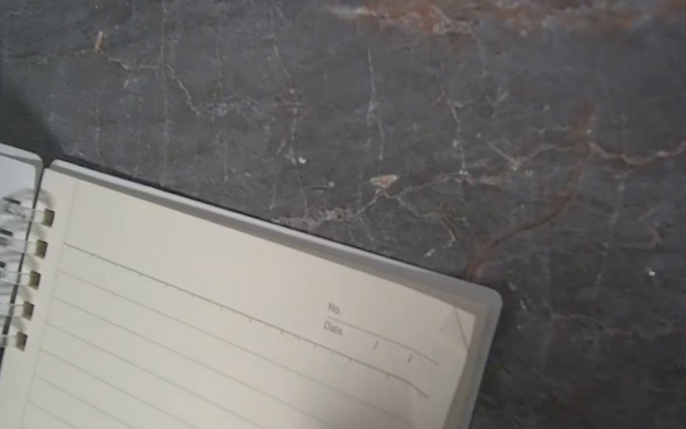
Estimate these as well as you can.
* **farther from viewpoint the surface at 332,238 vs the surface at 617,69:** the surface at 332,238
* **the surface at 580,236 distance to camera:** 4 in
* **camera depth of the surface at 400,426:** 4 in
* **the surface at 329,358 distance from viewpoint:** 5 in
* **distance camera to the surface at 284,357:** 5 in
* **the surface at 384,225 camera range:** 5 in
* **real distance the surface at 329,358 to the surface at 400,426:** 1 in
